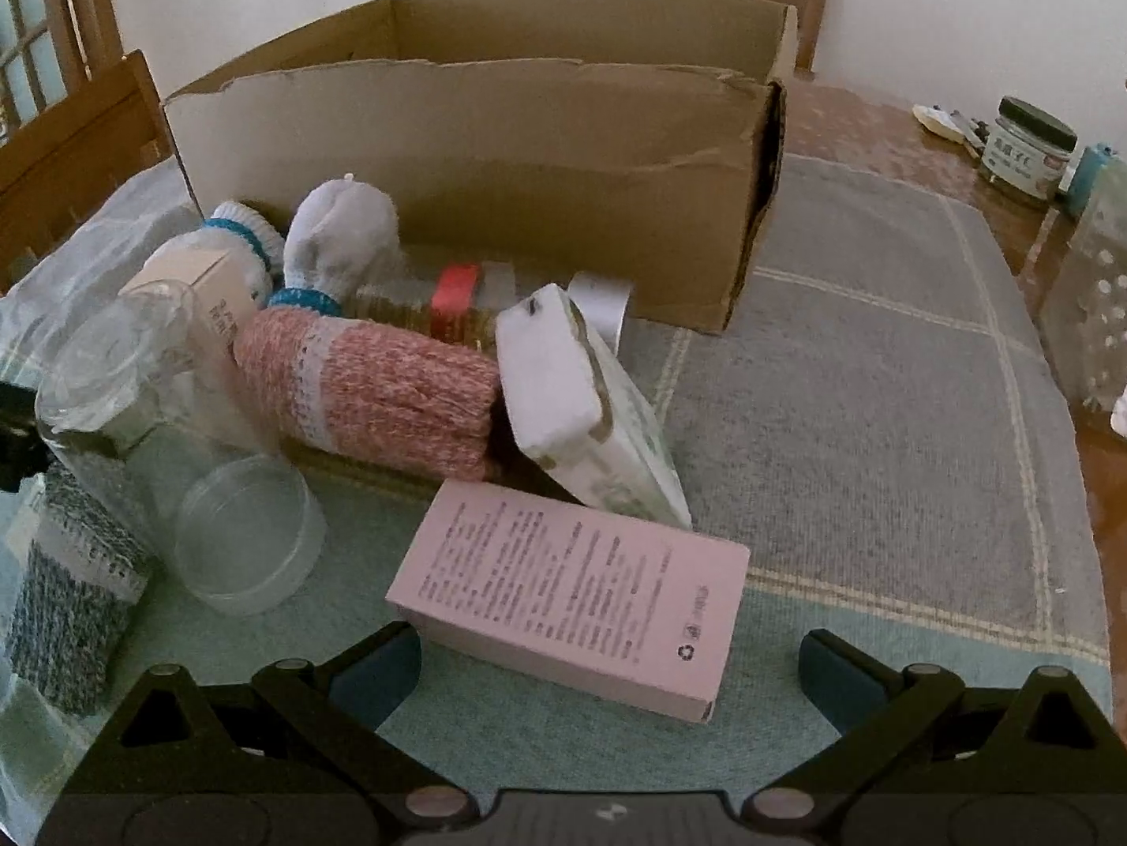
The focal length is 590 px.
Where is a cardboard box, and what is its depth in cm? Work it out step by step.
Position in the image: (589, 600)
Edges: (409, 550), (731, 637)
Span in the image = sqrt((731 - 409)^2 + (637 - 550)^2) = 334 px
Real span ≈ 7.8 cm
Distance from the camera = focal length * real span / span in the image = 590 * 7.8 / 334 = 13.8 cm
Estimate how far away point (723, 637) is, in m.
0.125
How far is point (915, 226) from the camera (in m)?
0.291
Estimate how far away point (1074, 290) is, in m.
0.223
